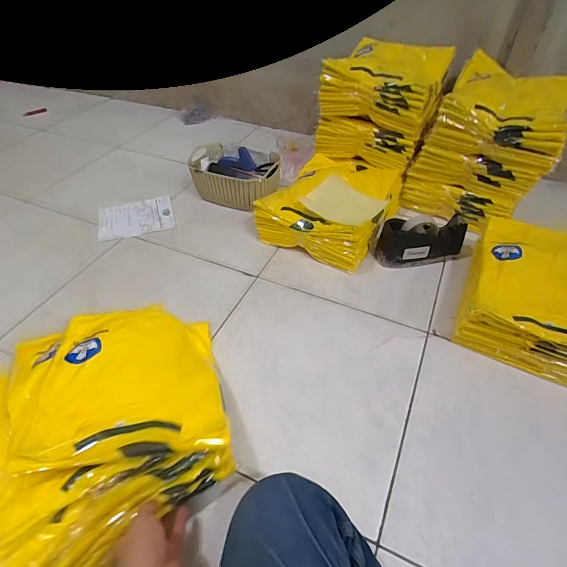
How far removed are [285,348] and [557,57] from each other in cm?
97.2

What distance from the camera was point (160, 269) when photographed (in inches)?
34.71

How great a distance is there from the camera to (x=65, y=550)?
44.9 cm

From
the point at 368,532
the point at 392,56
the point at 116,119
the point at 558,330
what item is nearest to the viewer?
the point at 368,532

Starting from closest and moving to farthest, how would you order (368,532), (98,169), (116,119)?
(368,532) < (98,169) < (116,119)

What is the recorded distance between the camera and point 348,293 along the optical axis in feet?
2.691

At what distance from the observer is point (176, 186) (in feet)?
3.713

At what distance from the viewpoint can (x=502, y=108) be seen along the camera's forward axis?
0.826 metres

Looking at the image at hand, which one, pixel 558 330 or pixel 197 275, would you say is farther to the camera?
pixel 197 275

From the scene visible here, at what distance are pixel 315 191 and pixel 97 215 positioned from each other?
0.617 meters

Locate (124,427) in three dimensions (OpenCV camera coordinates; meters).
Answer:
(-0.218, 0.198, 0.505)

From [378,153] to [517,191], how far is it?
0.341m

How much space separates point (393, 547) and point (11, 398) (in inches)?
23.65

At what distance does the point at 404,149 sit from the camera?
0.935 m

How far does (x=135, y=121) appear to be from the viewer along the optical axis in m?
1.465

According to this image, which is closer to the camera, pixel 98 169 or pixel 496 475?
pixel 496 475

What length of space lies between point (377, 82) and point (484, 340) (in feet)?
2.080

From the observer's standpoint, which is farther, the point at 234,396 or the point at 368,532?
the point at 234,396

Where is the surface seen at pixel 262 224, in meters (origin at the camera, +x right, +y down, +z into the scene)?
(-0.052, -0.148, 0.913)

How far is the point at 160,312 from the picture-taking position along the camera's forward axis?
2.353 feet

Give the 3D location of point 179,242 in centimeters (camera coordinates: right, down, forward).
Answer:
(-26.9, -10.6, 94.7)

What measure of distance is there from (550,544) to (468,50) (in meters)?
1.112

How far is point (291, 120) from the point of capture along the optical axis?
4.596 ft
